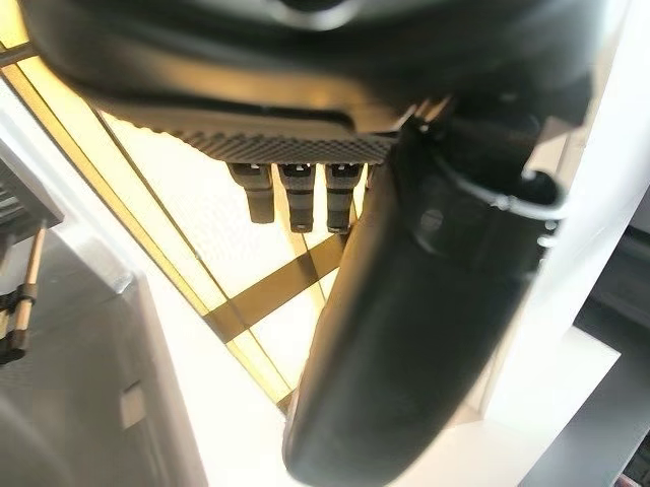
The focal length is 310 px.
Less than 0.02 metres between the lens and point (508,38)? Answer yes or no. no
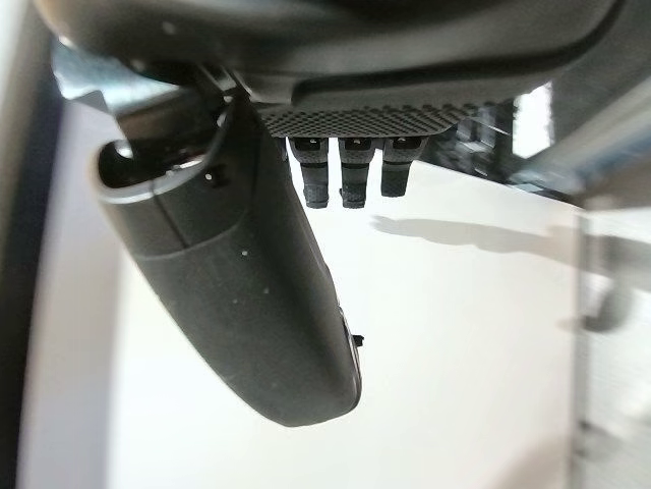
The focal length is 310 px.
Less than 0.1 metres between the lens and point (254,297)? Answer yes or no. yes
